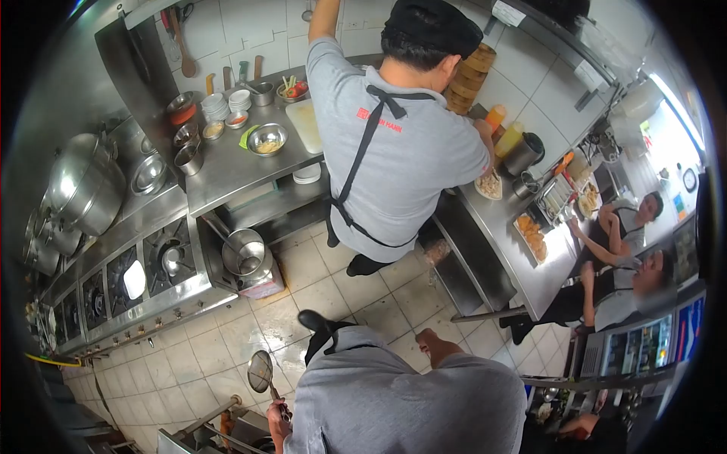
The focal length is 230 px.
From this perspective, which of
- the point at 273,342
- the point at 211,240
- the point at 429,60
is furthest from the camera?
the point at 273,342

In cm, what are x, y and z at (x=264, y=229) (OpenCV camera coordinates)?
(-63.1, 2.5, 146.9)

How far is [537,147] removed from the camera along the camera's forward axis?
796 mm

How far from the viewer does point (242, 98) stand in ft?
2.964

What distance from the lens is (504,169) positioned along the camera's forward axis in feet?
3.223

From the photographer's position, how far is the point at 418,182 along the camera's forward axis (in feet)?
1.607

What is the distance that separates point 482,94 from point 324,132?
100.0cm

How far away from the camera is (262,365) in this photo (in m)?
0.860

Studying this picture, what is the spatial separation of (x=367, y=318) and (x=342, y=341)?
959 millimetres

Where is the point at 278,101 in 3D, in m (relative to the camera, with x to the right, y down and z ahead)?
(-0.414, -0.642, 1.027)

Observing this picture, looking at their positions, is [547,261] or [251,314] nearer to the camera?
[547,261]

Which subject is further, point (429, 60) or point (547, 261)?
point (547, 261)

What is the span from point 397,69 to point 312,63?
225 mm

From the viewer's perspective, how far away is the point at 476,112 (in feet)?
3.670

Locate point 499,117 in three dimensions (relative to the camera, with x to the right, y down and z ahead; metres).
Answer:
(0.710, -0.547, 0.930)

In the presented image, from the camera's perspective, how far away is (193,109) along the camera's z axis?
2.600 ft

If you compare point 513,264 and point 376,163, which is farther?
point 513,264

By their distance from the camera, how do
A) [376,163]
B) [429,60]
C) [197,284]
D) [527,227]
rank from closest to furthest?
[429,60]
[376,163]
[197,284]
[527,227]

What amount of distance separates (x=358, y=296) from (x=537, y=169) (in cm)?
133.5

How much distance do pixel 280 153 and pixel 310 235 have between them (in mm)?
804

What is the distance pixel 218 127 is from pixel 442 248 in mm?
1487

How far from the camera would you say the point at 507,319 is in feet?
4.896

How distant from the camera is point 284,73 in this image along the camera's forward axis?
0.994 meters
